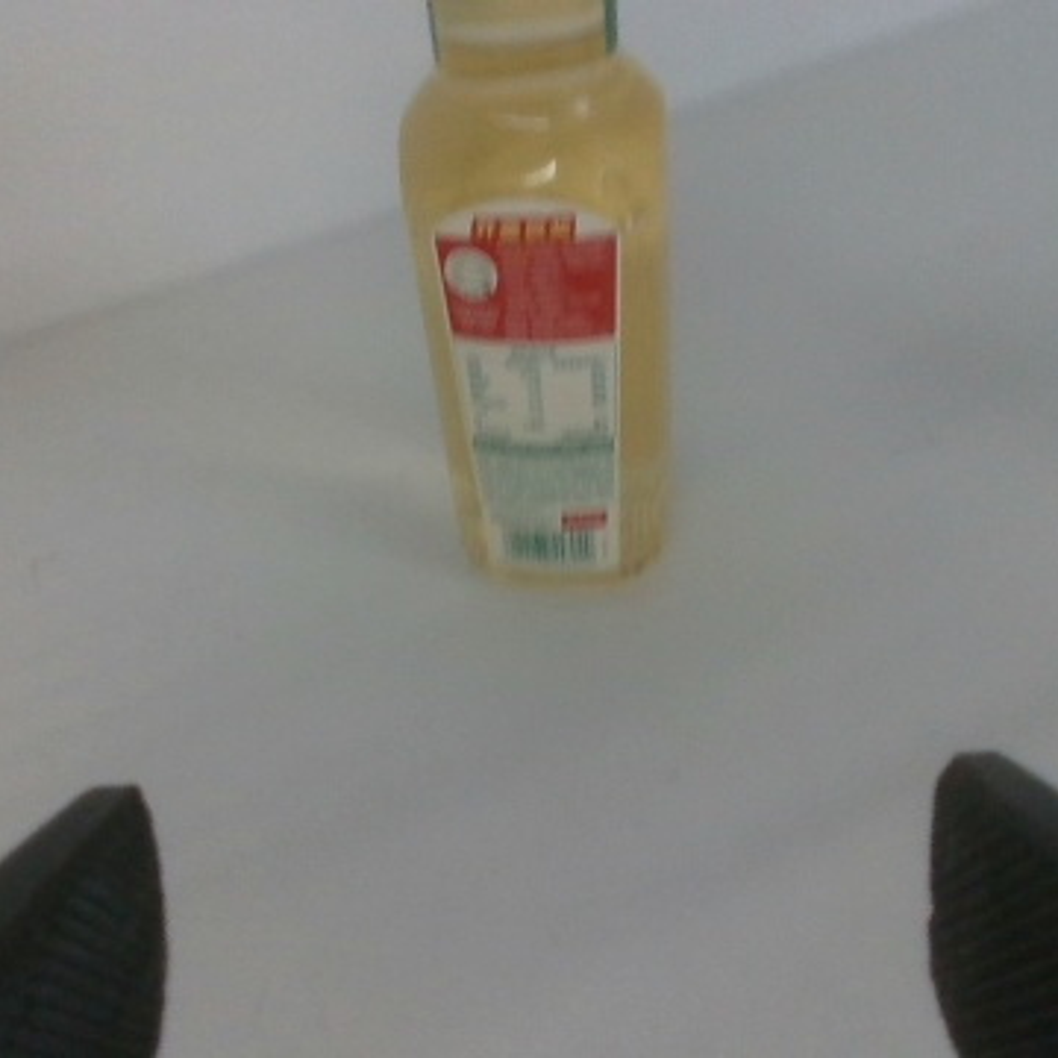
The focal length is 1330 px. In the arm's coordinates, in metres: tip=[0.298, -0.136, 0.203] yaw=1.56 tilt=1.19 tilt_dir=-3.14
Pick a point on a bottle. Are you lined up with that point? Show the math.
Bottle: at (533, 145)
Going straight down, the gripper lands: below the image
Error right in the image ≈ 0.002 m
Error up in the image ≈ 0.202 m
Image right, in the arm's axes = (cos(yaw), sin(yaw)) = (cos(1.56), sin(1.56)) = (0.011, 1.000)
Image up, in the arm's axes = (-sin(yaw), cos(yaw)) = (-1.000, 0.011)
Move = error right × image right + error up × image up = 0.002 × (0.011, 1.000) + 0.202 × (-1.000, 0.011) = (-0.202, 0.004) m
New position = tip + move = (0.298, -0.136) + (-0.202, 0.004) = (0.096, -0.132) m
Length of the move = √((-0.202)² + 0.004²) = 0.202 m
Lined up (within 0.02 m)? 0.202 ≥ 0.02, so no
